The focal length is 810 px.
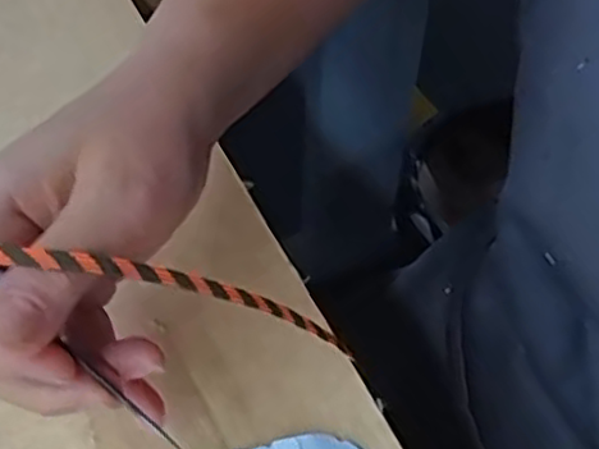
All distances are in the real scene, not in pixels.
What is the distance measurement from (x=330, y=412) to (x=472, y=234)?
0.794ft

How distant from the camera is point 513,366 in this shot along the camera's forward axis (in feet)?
1.150

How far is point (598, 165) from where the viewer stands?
0.733 ft

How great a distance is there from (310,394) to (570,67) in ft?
0.426

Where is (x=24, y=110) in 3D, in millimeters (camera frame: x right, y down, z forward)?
(-121, -50, 354)

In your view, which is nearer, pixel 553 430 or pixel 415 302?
pixel 553 430

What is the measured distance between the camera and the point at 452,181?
1050 millimetres

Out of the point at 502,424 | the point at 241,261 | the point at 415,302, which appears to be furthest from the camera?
the point at 415,302

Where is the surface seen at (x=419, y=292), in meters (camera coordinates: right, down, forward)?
(0.069, 0.039, 0.474)

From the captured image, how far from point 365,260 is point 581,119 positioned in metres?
0.923

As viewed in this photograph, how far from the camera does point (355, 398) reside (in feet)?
0.883

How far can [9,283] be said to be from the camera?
0.674 feet

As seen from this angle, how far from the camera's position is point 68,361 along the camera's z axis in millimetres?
216

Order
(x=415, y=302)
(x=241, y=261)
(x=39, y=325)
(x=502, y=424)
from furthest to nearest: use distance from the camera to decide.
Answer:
(x=415, y=302) > (x=502, y=424) > (x=241, y=261) > (x=39, y=325)

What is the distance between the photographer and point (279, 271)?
298 mm

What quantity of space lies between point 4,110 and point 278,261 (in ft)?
0.485

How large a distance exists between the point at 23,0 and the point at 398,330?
265 mm

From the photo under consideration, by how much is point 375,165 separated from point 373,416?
768 mm

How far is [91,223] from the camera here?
215 millimetres

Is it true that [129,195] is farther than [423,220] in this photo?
No

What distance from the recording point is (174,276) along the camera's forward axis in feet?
0.741

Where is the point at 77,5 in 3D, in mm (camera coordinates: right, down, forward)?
(-109, -107, 395)

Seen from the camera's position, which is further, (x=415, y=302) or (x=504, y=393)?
(x=415, y=302)
